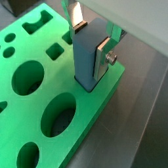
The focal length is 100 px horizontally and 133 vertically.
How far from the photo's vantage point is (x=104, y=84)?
0.535 feet

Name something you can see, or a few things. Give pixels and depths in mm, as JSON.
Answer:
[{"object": "green board", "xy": [39, 98], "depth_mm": 152}]

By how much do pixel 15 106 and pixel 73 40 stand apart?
0.11 metres

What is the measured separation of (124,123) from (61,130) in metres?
0.11

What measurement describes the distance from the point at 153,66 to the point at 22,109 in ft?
0.90

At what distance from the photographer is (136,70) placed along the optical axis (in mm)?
235

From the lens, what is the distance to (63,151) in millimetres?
125

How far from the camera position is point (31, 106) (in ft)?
0.48

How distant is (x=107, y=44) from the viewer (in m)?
0.11

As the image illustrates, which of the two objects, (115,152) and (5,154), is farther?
(115,152)

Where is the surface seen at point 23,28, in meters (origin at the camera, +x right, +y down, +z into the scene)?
(-0.125, -0.089, 0.216)

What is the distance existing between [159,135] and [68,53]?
0.613 ft

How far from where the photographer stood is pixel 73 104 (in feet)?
0.58

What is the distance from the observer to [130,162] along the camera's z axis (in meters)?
0.16

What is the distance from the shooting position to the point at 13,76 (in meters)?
0.17

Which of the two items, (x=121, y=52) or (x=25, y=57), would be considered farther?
(x=121, y=52)

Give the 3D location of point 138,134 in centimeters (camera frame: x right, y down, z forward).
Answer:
(10.0, 6.6, 18.0)
